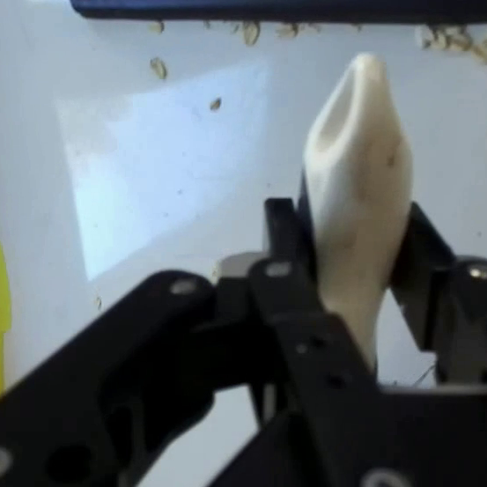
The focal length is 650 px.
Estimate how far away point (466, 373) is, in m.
0.114
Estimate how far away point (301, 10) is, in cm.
24.2
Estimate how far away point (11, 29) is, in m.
0.360
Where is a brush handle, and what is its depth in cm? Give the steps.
Position in the image: (356, 150)
Edge pixels: (309, 210), (409, 210)
Span in pixels = 409 − 309 = 100 px
Real span ≈ 2.3 cm
Depth = focal length × real span / span in pixels = 650 × 2.3 / 100 = 14.9 cm
